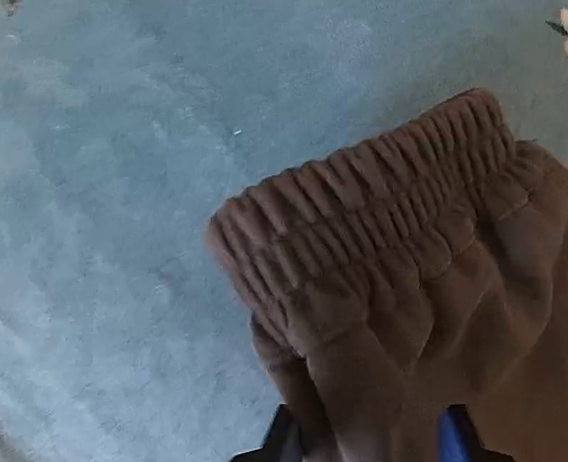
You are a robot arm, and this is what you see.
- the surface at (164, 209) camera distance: 7.5 inches.
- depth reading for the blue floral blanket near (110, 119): 7.2 inches.
